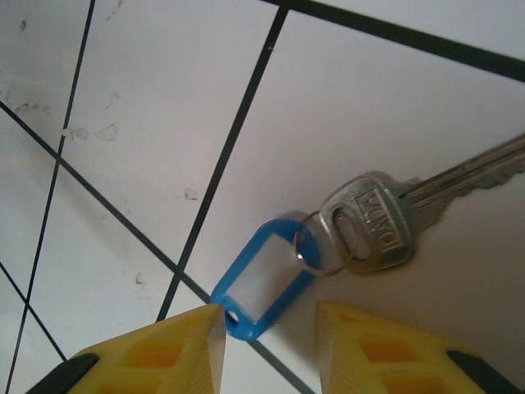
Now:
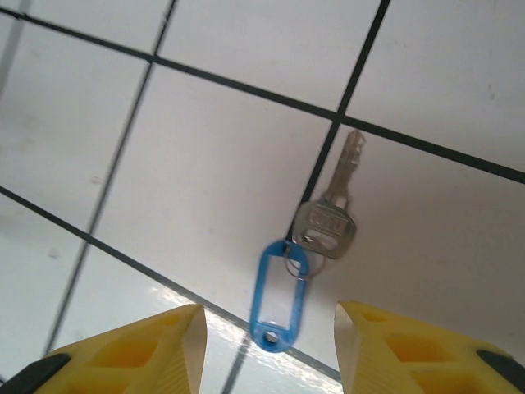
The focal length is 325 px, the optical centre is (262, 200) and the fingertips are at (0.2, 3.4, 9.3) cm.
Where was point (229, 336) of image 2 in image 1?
out of view
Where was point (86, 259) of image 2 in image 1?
[174, 295]
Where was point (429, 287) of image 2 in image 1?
out of view
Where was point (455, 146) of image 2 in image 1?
out of view
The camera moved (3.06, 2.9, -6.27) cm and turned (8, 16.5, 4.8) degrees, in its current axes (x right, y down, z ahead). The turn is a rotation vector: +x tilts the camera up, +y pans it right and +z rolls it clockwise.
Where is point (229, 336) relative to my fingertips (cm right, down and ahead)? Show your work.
Same point in image 1: out of view, so can't triangulate
Estimated depth ≈ 14.7 cm
Right of the camera = (x − centre x) × depth ÷ focal length = (229 − 262) × 14.7 ÷ 325 = -1.5 cm
Down from the camera = (y − centre y) × depth ÷ focal length = (336 − 200) × 14.7 ÷ 325 = 6.2 cm
Offset = (right, down, depth) − fingertips = (-1.5, 6.2, 14.7) − (0.2, 3.4, 9.3) = (-1.7, 2.8, 5.4) cm
Is that point where the fingertips would close? no
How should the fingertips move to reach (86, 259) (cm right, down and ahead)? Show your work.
Same point in image 1: (174, 295)
Lens distortion: small
Without the rotation = (174, 295) rotated by (-8, -16.5, -4.8) degrees = (65, 377)
Parallax in y = 377 − 259 = 118 px
Pixels from centre = 377 − 200 = 177 px
Depth = (focal length × move down − pixels from centre × move ahead) ÷ parallax = (325 × 2.9 − 177 × (-6.27)) ÷ 118 = (942.5 − (-1109.79)) ÷ 118 = 2052.29 ÷ 118 = 17.4 cm
Right of the camera = (x − centre x) × depth ÷ focal length = (86 − 262) × 17.4 ÷ 325 = -9.4 cm
Down from the camera = (y − centre y) × depth ÷ focal length = (259 − 200) × 17.4 ÷ 325 = 3.2 cm
Offset = (right, down, depth) − fingertips = (-9.4, 3.2, 17.4) − (0.2, 3.4, 9.3) = (-9.6, -0.2, 8.1) cm
Is that point where the fingertips would close? no
